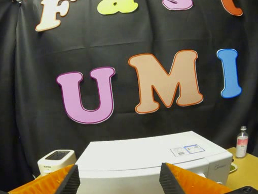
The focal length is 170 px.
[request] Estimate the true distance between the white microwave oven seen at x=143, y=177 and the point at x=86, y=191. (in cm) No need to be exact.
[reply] roughly 14 centimeters
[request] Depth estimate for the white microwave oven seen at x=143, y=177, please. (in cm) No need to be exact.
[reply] roughly 31 centimeters
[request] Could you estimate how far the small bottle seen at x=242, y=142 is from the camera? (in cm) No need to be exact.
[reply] roughly 61 centimeters
